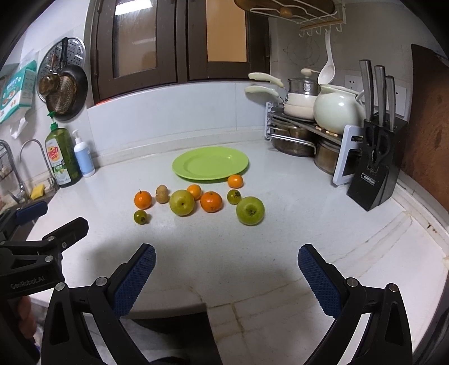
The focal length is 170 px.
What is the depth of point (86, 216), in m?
0.324
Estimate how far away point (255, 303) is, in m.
0.186
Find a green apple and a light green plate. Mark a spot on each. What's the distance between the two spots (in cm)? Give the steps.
Green apple: pixel (250, 209), depth ~ 28.7 cm
Light green plate: pixel (206, 162), depth ~ 51.6 cm
Difference across the image ~ 15.5 cm
Depth difference = 51.6 - 28.7 = 22.9 cm
Straight-line distance = sqrt(difference across the image**2 + depth difference**2) = sqrt(15.5**2 + 22.9**2) = 27.7 cm
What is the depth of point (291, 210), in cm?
33.6
